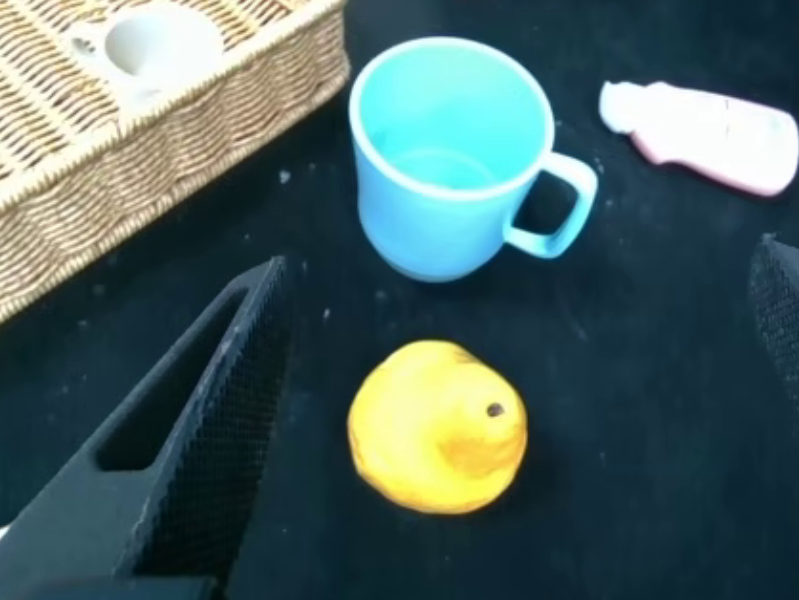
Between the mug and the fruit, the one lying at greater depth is the mug.
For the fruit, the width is 7.0 cm.
